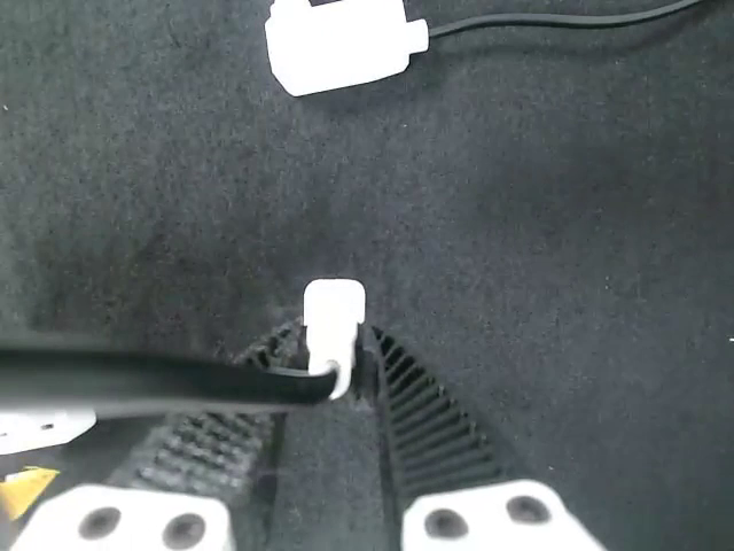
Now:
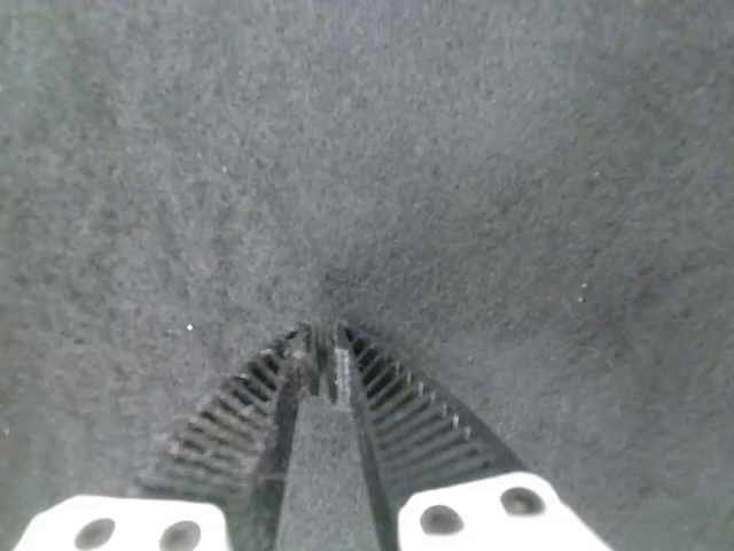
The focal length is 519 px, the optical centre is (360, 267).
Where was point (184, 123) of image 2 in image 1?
[365, 208]
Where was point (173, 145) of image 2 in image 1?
[360, 220]
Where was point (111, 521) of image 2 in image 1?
on the gripper
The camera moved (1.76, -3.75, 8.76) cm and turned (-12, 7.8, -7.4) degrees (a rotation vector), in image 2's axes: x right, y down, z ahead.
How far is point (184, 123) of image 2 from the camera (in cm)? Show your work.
Same point in image 1: (365, 208)
Lens distortion: small
Without the rotation = (365, 208) rotated by (12, -7.8, 7.4) degrees = (308, 89)
Shift in x = 308 - 184 = 124 px
Pixels from centre = 308 - 360 = -52 px
Depth = (focal length * move right - pixels from centre * move ahead) / shift = (519 * 1.76 - (-52) * 8.76) / 124 = (913.44 - (-455.52)) / 124 = 1368.96 / 124 = 11.0 cm
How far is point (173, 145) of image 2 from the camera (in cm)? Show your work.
Same point in image 1: (360, 220)
Lens distortion: small
Without the rotation = (360, 220) rotated by (12, -7.8, 7.4) degrees = (301, 102)
Shift in x = 301 - 173 = 128 px
Pixels from centre = 301 - 360 = -59 px
Depth = (focal length * move right - pixels from centre * move ahead) / shift = (519 * 1.76 - (-59) * 8.76) / 128 = (913.44 - (-516.84)) / 128 = 1430.28 / 128 = 11.2 cm
